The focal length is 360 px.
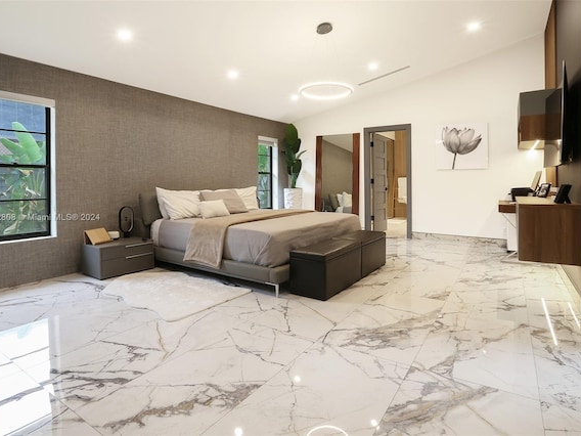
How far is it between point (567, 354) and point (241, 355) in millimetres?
2056

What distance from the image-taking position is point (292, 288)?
142 inches

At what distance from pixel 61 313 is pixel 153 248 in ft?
5.74

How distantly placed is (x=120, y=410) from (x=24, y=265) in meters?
3.14

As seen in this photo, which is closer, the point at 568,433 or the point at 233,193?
the point at 568,433

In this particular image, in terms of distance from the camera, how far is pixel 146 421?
1.69m

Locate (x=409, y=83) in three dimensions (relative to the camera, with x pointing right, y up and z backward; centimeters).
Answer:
(222, 251, -673)

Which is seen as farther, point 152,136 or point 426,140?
point 426,140

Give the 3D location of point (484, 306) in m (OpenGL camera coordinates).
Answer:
(1.71, -0.78, -3.17)

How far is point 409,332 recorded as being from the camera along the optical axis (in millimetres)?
2653

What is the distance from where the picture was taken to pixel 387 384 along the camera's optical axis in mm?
1958

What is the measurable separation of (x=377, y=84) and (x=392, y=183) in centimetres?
467

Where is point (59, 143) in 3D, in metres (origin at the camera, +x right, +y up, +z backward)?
(-2.69, 0.86, -4.28)

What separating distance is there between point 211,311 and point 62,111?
309 cm

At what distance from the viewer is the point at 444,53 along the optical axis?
5639mm

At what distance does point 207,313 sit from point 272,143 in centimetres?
536

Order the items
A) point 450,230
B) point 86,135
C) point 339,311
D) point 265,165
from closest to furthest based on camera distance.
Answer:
point 339,311 → point 86,135 → point 450,230 → point 265,165

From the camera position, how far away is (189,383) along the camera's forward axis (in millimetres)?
2012

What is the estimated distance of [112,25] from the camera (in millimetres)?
3625

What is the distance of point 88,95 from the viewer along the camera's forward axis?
4.56 m

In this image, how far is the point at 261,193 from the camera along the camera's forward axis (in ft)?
25.4

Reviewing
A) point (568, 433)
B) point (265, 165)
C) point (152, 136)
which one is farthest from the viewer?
point (265, 165)

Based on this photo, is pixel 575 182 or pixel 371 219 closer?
pixel 575 182
